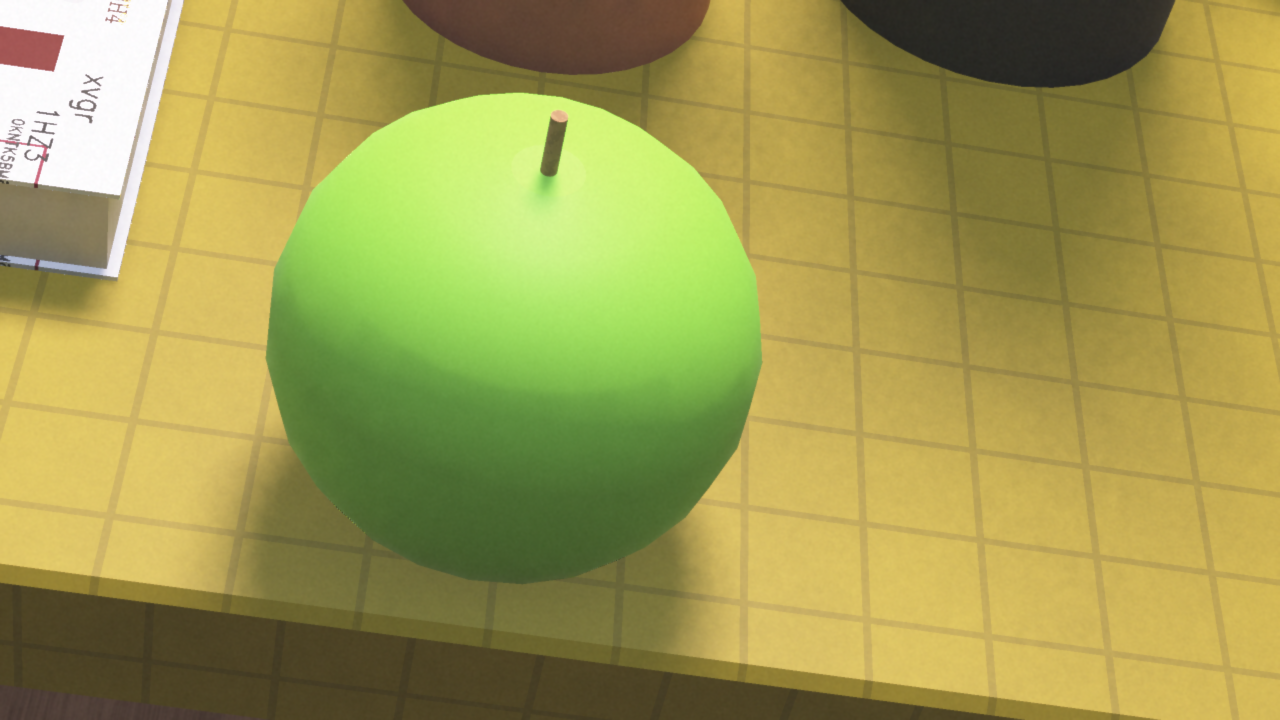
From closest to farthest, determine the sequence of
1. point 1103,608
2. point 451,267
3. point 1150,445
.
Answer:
1. point 451,267
2. point 1103,608
3. point 1150,445

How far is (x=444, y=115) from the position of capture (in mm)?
350

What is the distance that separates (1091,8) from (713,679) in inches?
6.69

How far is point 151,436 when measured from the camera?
0.38 meters

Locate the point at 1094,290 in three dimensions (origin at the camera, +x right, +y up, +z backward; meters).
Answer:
(0.083, 0.013, -0.443)

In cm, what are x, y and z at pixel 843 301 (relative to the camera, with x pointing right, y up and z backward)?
(3.6, 1.0, -43.0)

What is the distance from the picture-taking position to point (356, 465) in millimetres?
338

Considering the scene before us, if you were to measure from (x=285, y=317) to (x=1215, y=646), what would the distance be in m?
0.16

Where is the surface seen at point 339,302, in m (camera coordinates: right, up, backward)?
(-0.041, 0.008, -0.334)

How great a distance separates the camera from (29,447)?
1.232ft

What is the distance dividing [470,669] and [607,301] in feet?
0.24

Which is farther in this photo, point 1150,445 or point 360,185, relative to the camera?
point 1150,445

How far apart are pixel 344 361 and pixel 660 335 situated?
0.04 m

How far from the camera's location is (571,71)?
18.05 inches

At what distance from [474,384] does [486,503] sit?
18 millimetres

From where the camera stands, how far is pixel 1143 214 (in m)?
0.46

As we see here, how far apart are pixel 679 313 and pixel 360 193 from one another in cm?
4.8

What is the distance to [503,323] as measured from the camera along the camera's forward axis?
326 mm

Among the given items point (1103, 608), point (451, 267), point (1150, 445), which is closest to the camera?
point (451, 267)

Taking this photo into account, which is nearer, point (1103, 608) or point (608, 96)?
point (1103, 608)

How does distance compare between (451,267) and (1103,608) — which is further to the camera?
(1103,608)

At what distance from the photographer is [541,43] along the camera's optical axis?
1.487ft

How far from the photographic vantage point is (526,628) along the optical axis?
0.37 meters
